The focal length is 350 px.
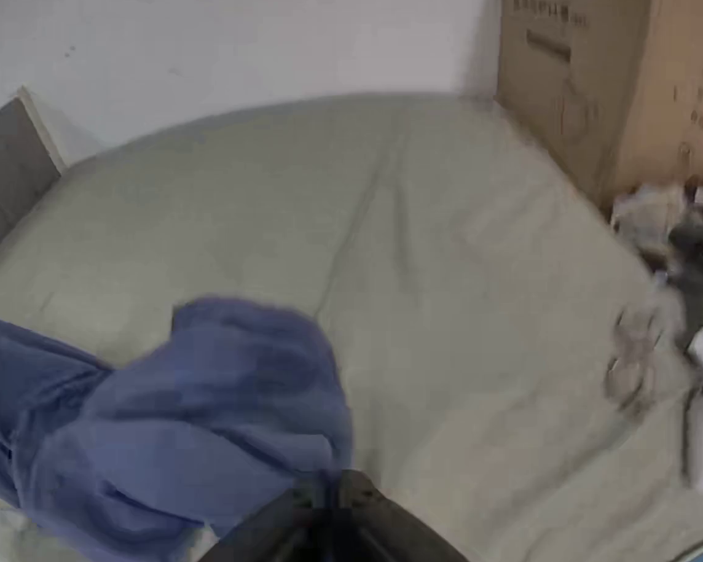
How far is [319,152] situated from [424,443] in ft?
1.822

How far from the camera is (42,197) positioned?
0.837m

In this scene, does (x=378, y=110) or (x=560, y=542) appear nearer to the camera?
(x=560, y=542)

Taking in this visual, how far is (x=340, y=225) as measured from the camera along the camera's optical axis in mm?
472

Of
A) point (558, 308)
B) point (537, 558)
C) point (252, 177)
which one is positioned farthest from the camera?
point (252, 177)

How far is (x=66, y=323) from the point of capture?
396mm

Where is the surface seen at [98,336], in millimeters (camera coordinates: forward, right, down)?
(372, -331, 62)

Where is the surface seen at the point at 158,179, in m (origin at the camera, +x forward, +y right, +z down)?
(0.675, -0.417, -0.236)

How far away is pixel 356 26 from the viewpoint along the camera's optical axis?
2.598 ft

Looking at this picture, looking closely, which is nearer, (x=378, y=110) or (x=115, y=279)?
(x=115, y=279)

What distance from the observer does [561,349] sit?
0.317 meters

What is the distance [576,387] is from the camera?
28.6 cm

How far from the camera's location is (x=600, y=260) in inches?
15.83

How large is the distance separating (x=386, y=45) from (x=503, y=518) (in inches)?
40.69

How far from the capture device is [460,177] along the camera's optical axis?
54.4 centimetres

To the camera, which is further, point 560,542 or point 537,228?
point 537,228

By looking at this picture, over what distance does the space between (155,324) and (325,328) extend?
8.34 inches

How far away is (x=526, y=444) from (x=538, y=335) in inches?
4.79

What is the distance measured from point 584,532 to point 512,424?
0.118m

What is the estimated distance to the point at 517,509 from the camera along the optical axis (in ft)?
0.710

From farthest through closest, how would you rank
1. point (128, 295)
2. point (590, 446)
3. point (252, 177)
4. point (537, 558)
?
point (252, 177) → point (128, 295) → point (590, 446) → point (537, 558)

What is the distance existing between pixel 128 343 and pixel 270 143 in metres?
0.519

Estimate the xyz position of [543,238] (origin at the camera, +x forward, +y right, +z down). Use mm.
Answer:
(434, 262, -65)
